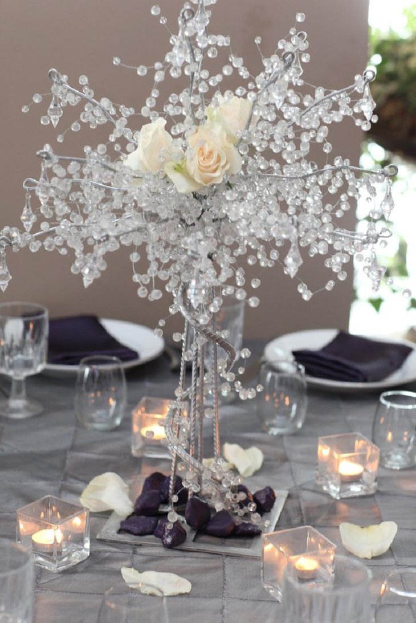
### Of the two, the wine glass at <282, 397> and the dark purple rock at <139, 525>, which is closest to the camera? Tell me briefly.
The dark purple rock.

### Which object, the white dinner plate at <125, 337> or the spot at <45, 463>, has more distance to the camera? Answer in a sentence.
The white dinner plate at <125, 337> is further.

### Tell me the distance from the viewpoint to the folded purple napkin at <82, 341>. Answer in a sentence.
It's 1.89 meters away.

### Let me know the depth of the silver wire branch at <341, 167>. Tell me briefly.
About 1.34 meters from the camera.

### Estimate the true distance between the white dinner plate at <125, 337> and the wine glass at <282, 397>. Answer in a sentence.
It comes to 0.39 meters.

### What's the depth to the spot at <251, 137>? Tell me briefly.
Estimated at 1.30 meters.

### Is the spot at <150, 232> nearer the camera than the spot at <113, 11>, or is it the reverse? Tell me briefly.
Going with the spot at <150, 232>.

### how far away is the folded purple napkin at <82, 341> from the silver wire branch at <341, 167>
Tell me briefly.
Roughly 0.66 meters.

